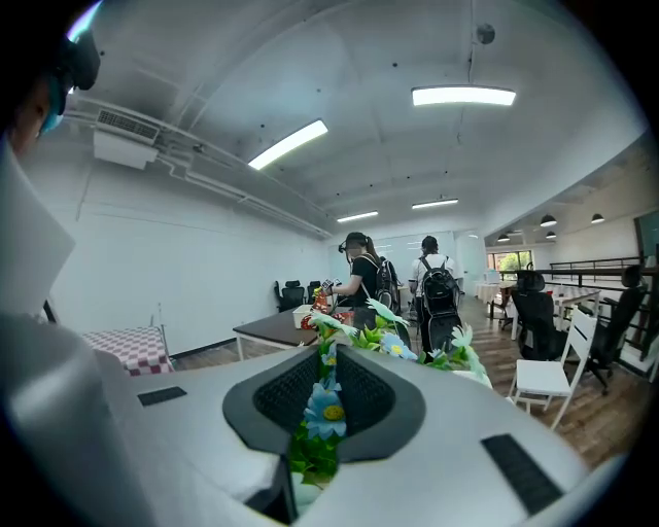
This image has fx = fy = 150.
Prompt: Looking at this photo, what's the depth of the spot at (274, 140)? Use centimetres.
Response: 225.1 centimetres

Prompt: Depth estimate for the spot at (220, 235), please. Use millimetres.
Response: 2575 millimetres

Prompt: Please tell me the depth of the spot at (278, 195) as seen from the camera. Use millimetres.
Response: 3650 millimetres

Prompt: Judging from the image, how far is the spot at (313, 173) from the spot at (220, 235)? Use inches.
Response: 100.6 inches

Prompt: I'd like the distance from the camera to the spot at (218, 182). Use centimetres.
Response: 198.4 centimetres

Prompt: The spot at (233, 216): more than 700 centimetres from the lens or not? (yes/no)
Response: no

